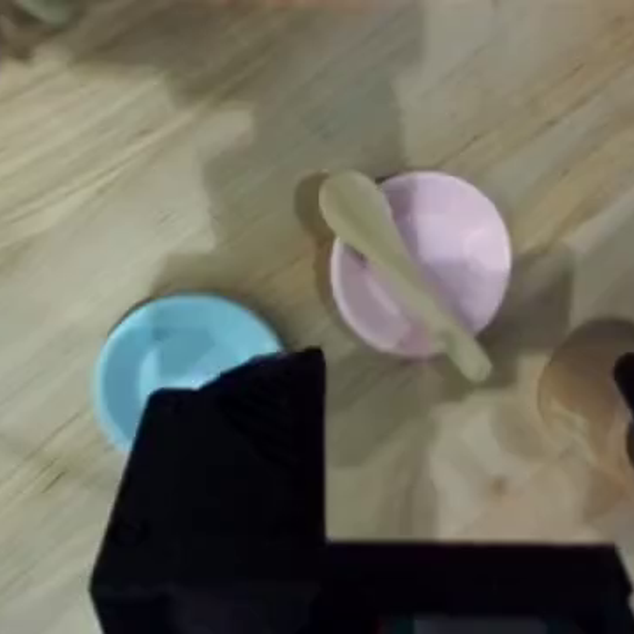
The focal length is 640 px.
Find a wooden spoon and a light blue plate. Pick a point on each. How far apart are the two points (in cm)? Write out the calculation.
Wooden spoon: at (405, 275), depth ≈ 26.5 cm
Light blue plate: at (180, 360), depth ≈ 26.9 cm
Gap in the image plane ≈ 10.1 cm
Depth gap = 26.9 − 26.5 = 0.4 cm
Total distance = √(gap in the image plane² + depth gap²) = √(10.1² + 0.4²) = 10.1 cm
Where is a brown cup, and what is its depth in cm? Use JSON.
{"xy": [597, 391], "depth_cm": 26.7}
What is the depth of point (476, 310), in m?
0.28
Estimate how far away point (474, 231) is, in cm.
27.4
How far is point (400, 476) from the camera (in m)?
0.31
